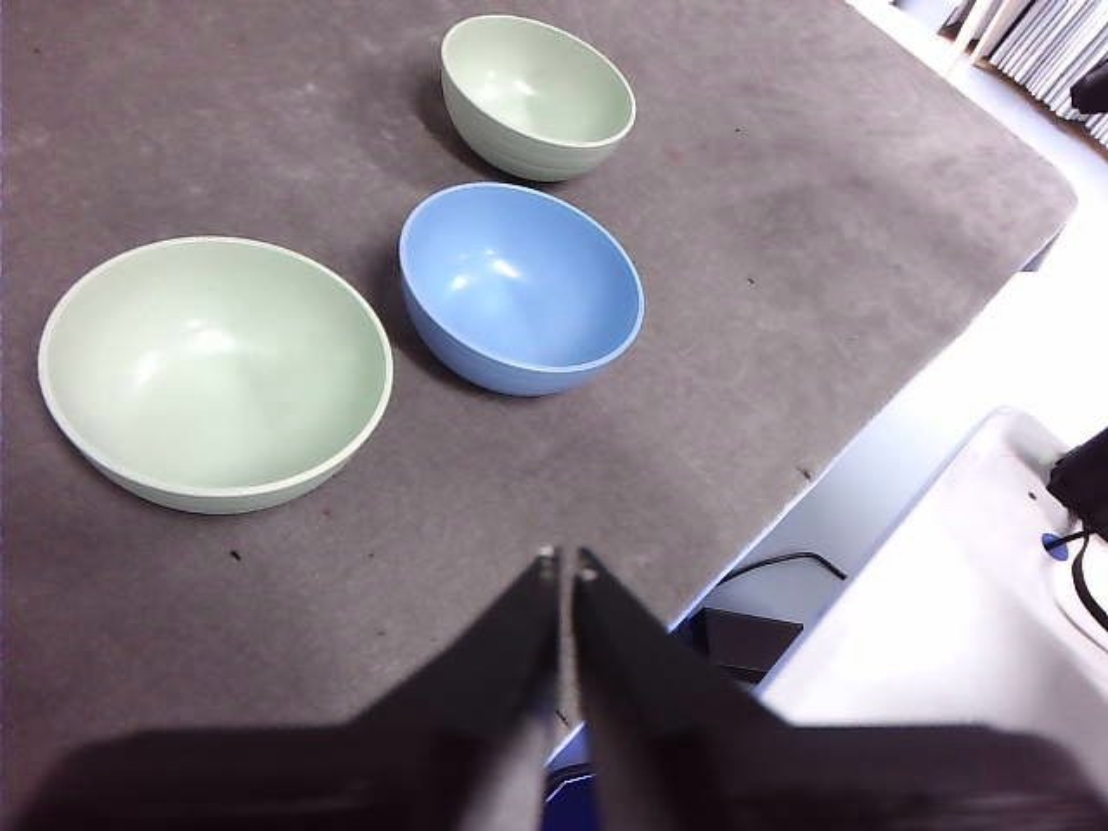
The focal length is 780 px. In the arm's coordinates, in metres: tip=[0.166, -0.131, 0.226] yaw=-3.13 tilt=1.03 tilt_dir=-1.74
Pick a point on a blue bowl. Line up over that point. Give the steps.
Blue bowl: pixel (521, 289)
Spot straight below the gripper: (400, 825)
Offset right in the picture: about 0.034 m
Offset up in the picture: about 0.293 m
Picture right, in the arm's axes = (cos(yaw), sin(yaw)) = (cos(-3.13), sin(-3.13)) = (-1.000, -0.012)
Picture up, in the arm's axes = (-sin(yaw), cos(yaw)) = (0.012, -1.000)
Move = offset right * picture right + offset up * picture up = 0.034 * (-1.000, -0.012) + 0.293 * (0.012, -1.000) = (-0.030, -0.293) m
Target = tip + move = (0.166, -0.131) + (-0.030, -0.293) = (0.136, -0.424) m
Length of the move = sqrt((-0.030)^2 + (-0.293)^2) = 0.295 m
Lined up before the move (within 0.02 m)? 0.295 >= 0.02, so no
